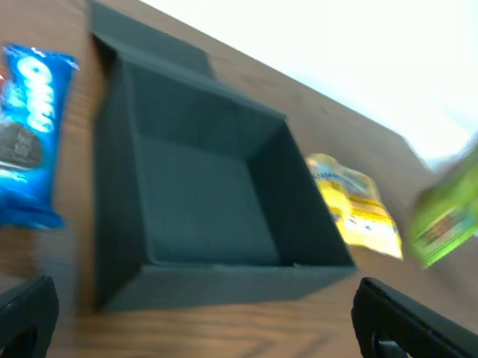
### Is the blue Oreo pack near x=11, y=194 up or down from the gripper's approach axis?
In gripper coordinates, pointing straight at the blue Oreo pack near x=11, y=194 requires the gripper to move down.

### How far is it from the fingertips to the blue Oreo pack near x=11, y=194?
The gap between the jaw tips and the blue Oreo pack near x=11, y=194 is about 151 millimeters.

